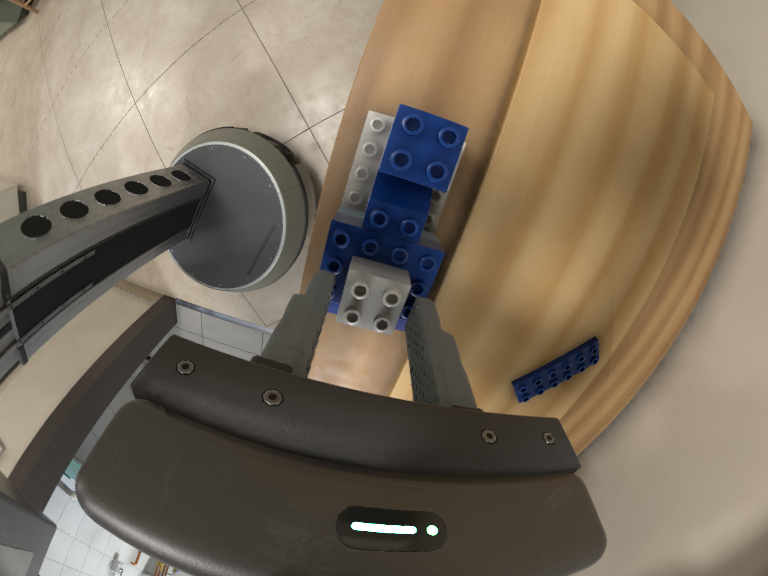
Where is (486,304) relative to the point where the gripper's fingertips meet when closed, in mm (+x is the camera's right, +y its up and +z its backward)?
(83, -6, -58)

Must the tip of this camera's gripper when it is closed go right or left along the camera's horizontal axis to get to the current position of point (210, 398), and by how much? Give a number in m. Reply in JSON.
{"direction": "left", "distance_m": 0.028}

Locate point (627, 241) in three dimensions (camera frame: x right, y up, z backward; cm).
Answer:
(20.5, 3.9, -18.6)

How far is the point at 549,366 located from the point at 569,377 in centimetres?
3.2

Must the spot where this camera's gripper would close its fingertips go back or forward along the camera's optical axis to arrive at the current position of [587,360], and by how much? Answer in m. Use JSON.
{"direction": "forward", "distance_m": 0.082}

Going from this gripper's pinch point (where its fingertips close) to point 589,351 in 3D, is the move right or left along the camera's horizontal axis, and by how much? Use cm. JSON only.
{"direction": "right", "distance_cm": 20.2}

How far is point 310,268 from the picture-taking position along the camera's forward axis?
8.25 inches

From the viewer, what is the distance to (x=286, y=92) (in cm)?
81.6

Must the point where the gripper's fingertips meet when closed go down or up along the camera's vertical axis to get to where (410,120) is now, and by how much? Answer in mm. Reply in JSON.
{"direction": "up", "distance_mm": 77}

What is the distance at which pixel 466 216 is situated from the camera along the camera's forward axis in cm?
18.6

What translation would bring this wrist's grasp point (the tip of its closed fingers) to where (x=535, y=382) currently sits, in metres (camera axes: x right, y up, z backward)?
(0.146, -0.081, -0.085)

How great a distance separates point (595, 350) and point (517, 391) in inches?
3.45

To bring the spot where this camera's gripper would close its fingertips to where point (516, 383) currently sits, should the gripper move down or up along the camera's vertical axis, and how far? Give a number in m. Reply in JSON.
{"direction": "down", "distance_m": 0.082}

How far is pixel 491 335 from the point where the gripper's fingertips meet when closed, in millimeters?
121

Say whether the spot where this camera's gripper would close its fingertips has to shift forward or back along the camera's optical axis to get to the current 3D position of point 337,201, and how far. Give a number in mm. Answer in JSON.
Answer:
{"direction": "forward", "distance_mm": 35}

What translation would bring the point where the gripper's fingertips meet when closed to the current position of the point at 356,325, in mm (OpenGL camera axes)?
(-8, -13, -3)

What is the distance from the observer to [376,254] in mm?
158

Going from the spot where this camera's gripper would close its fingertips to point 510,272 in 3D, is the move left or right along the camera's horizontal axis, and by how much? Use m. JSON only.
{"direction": "right", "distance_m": 0.098}

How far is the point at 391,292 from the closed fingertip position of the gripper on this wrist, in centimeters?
1.5

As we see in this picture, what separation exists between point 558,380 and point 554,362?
0.03m
